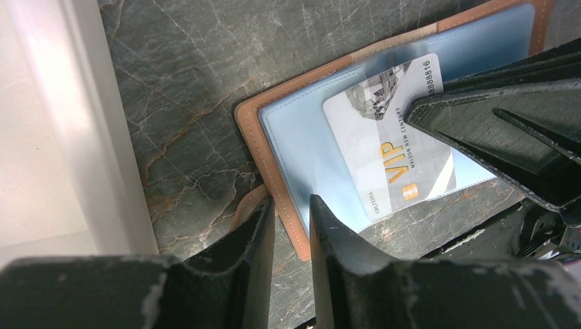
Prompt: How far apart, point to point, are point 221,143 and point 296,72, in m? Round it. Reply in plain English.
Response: The Euclidean distance from point 221,143 to point 296,72 measures 0.04 metres.

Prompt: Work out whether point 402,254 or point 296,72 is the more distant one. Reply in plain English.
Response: From the camera's viewpoint, the farther of point 402,254 and point 296,72 is point 402,254.

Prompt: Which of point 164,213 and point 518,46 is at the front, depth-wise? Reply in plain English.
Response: Comparing how far point 164,213 and point 518,46 are from the camera, the nearer is point 164,213.

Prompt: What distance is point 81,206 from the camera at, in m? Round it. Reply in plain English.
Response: The z-distance from the camera to point 81,206 is 0.11 metres.

